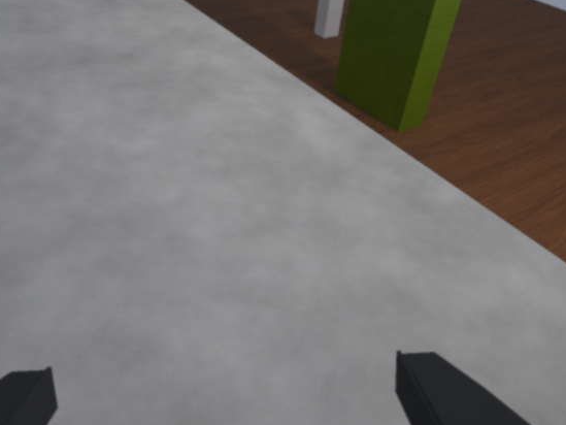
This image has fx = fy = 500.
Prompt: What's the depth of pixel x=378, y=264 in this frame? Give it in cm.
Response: 29.8 centimetres.

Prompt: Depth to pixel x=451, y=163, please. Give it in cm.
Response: Close to 219.9 centimetres.

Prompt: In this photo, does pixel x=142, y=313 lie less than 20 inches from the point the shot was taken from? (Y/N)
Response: Y

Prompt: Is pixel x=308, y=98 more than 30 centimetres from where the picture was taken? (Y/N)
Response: Y

